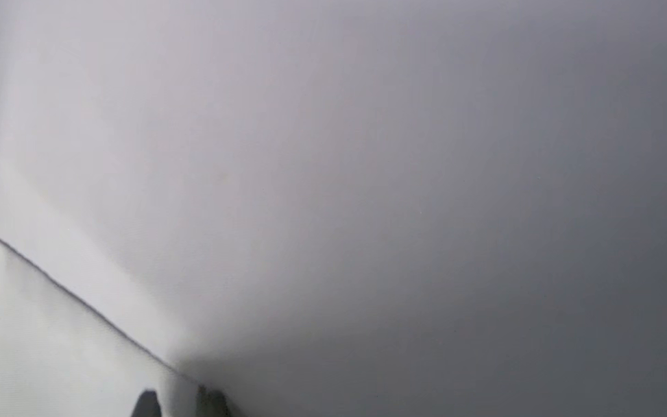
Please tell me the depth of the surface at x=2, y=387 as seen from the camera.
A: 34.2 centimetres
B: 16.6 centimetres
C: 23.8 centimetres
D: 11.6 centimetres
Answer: D
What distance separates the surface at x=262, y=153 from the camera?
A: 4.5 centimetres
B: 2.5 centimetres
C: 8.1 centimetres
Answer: C
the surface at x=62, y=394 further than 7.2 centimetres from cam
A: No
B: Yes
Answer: B
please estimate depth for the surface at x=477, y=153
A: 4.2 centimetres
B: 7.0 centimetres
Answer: B
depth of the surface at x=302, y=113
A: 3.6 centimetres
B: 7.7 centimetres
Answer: B
